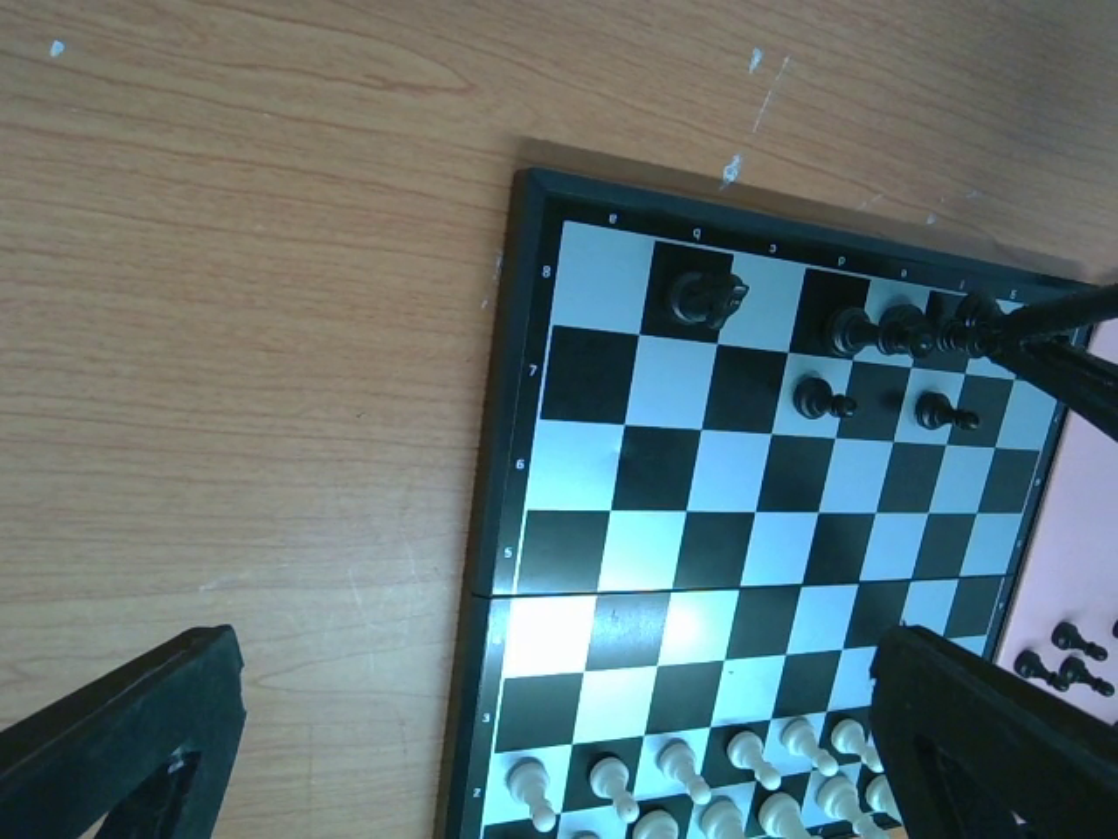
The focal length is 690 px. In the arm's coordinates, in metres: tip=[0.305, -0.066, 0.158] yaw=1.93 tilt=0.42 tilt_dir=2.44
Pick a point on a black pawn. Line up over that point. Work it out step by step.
Black pawn: at (1066, 637)
Going straight down, the gripper lands at: (399, 430)
Error right in the picture ≈ 0.360 m
Error up in the picture ≈ -0.149 m
Picture right, in the arm's axes = (cos(yaw), sin(yaw)) = (cos(1.93), sin(1.93)) = (-0.352, 0.936)
Picture up, in the arm's axes = (-sin(yaw), cos(yaw)) = (-0.936, -0.352)
Move = error right * picture right + error up * picture up = 0.360 * (-0.352, 0.936) + (-0.149) * (-0.936, -0.352) = (0.013, 0.389) m
New position = tip + move = (0.305, -0.066) + (0.013, 0.389) = (0.318, 0.323) m
Length of the move = sqrt(0.013^2 + 0.389^2) = 0.389 m
Lined up to begin with (within 0.02 m)? 0.389 >= 0.02, so no
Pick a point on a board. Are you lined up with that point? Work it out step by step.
Board: at (696, 554)
Going straight down, the gripper lands at: (399, 430)
Error right in the picture ≈ 0.108 m
Error up in the picture ≈ -0.054 m
Picture right, in the arm's axes = (cos(yaw), sin(yaw)) = (cos(1.93), sin(1.93)) = (-0.352, 0.936)
Picture up, in the arm's axes = (-sin(yaw), cos(yaw)) = (-0.936, -0.352)
Move = error right * picture right + error up * picture up = 0.108 * (-0.352, 0.936) + (-0.054) * (-0.936, -0.352) = (0.013, 0.120) m
New position = tip + move = (0.305, -0.066) + (0.013, 0.120) = (0.318, 0.054) m
Length of the move = sqrt(0.013^2 + 0.120^2) = 0.121 m
Lined up (within 0.02 m)? 0.121 >= 0.02, so no
